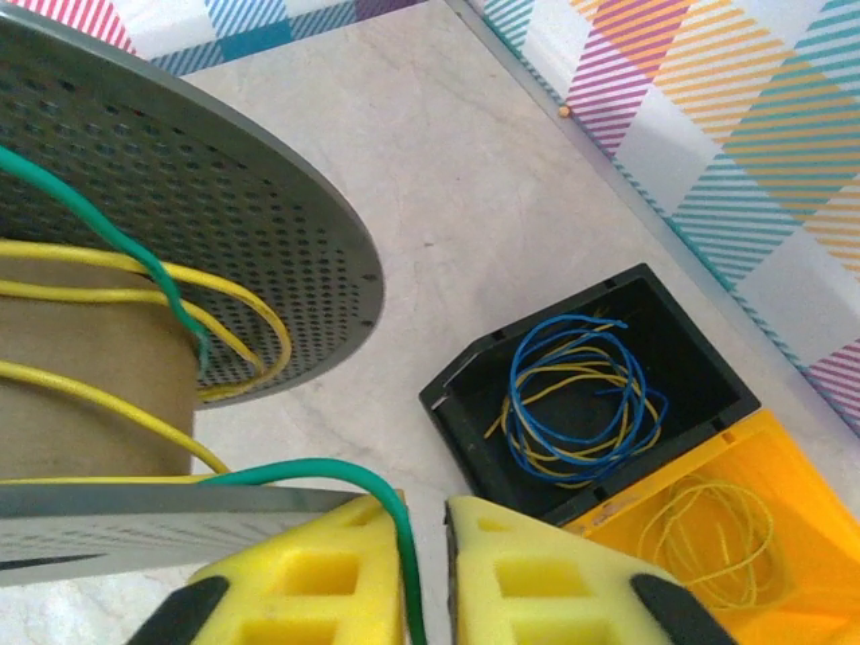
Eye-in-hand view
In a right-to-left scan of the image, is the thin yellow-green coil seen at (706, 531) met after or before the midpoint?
before
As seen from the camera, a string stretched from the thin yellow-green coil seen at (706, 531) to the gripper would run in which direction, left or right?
left
